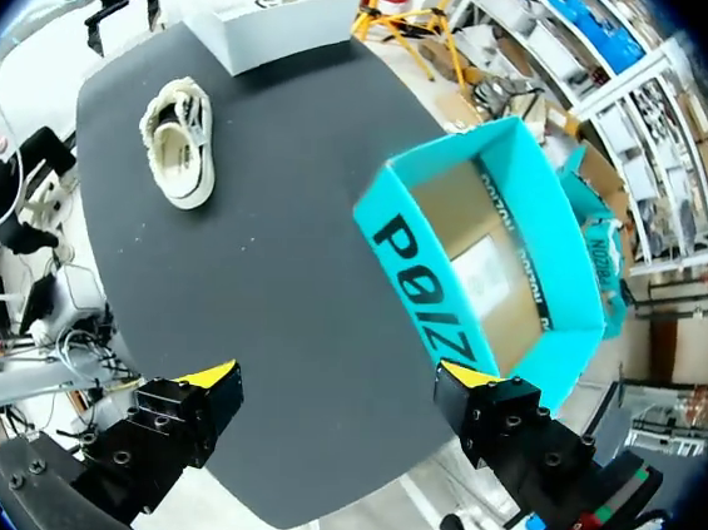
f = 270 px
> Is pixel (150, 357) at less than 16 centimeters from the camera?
No.
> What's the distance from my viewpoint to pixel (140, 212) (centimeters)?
31.2 centimeters.
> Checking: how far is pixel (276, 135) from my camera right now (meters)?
0.381 meters.
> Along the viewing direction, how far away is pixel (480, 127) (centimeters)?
28.1 centimeters.
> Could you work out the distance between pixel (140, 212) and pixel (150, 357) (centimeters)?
22.7 centimeters.
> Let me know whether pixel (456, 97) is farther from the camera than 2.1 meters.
No.
